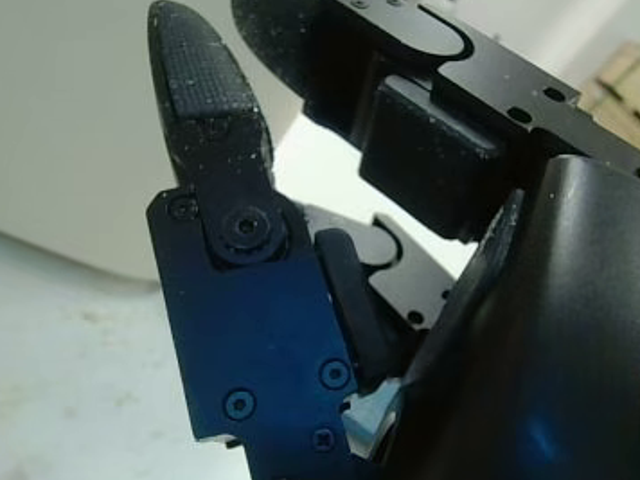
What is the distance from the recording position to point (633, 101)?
111.18 inches

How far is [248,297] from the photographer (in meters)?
0.077

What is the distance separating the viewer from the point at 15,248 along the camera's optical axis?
266 millimetres

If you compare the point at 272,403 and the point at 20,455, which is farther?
the point at 20,455

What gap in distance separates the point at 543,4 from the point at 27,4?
3661mm

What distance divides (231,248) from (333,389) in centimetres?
2.5

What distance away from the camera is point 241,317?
0.251 ft

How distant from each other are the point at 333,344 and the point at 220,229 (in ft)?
0.076

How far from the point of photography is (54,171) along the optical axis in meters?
0.242

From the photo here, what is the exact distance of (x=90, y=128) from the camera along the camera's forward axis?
234 millimetres

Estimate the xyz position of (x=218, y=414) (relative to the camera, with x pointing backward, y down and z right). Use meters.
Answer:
(-0.073, 0.024, -0.014)

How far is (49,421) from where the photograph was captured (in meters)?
0.214

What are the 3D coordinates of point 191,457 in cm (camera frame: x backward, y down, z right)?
(-23.1, 9.3, -5.4)

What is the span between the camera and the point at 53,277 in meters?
0.266

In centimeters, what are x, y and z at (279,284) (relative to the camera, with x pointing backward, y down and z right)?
(-7.8, 0.6, -0.6)

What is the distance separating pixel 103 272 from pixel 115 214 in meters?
0.041

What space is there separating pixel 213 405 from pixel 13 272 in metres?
0.221

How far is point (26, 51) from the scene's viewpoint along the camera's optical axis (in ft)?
0.704

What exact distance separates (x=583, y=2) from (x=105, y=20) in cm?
364.9
